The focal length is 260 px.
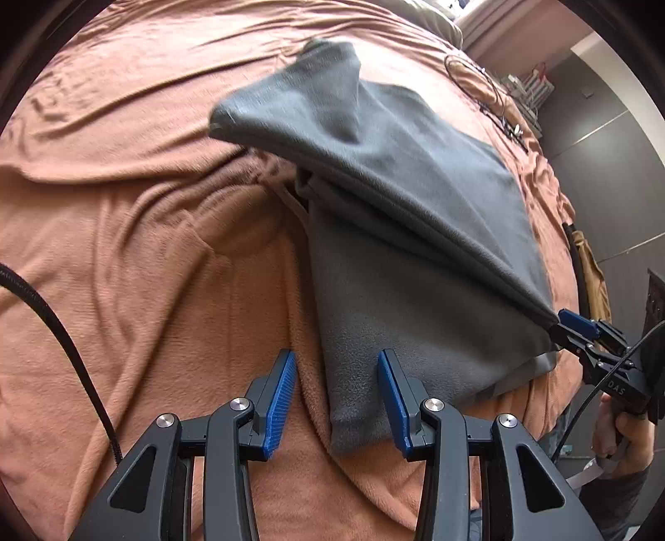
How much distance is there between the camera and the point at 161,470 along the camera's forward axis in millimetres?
42

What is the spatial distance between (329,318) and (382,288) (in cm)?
3.2

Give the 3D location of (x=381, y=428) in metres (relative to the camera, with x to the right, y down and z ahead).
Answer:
(0.024, 0.070, 0.113)

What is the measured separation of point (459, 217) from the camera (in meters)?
0.152

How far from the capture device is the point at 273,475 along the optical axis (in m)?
0.113

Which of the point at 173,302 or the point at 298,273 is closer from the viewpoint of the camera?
the point at 173,302

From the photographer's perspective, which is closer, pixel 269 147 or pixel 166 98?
pixel 269 147

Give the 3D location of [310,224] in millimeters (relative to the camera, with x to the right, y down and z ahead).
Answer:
(-12, -34, 131)

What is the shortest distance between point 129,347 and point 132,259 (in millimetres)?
50

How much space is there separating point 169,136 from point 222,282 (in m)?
0.126

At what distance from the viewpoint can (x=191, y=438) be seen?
0.061 meters

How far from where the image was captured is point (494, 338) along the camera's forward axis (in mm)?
141

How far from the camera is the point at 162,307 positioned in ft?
0.367

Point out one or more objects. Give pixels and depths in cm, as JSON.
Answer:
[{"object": "rust-brown plush bed cover", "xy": [145, 249], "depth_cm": 11.7}]

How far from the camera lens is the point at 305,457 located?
122 millimetres

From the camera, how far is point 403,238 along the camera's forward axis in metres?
0.128

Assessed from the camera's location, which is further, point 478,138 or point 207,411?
point 478,138

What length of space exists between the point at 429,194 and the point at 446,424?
13.1cm
